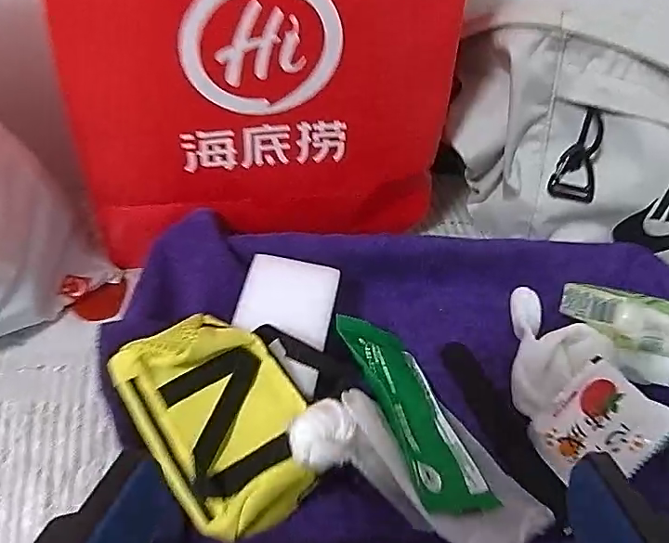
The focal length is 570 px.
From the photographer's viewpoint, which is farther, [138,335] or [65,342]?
[65,342]

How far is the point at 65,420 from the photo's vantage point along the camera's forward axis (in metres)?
0.29

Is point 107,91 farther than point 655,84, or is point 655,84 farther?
point 655,84

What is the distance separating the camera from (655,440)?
255 mm

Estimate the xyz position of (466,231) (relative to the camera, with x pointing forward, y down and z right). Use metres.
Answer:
(0.432, -0.031, 0.102)

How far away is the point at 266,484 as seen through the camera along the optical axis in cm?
23.6

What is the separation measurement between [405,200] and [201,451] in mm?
217

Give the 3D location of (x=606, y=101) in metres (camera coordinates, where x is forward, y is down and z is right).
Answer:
(0.331, -0.113, 0.175)

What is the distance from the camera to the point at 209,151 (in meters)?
0.32

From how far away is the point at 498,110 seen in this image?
14.41 inches

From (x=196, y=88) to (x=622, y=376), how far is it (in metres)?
0.28

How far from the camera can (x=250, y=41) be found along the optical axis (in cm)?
28.0

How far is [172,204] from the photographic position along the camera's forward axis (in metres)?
0.35

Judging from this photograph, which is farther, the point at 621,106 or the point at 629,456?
the point at 621,106

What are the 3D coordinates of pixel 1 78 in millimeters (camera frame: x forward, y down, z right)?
(355, -146, -248)

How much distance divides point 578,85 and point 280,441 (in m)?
0.28

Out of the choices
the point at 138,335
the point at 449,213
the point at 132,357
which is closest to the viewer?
the point at 132,357

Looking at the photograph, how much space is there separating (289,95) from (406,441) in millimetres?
194

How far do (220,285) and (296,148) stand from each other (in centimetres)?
9.2

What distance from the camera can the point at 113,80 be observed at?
0.920 ft

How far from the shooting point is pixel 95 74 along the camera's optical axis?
0.906 ft

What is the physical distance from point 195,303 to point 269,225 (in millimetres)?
77

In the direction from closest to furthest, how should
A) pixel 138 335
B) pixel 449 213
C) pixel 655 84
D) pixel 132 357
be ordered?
pixel 132 357 → pixel 138 335 → pixel 655 84 → pixel 449 213
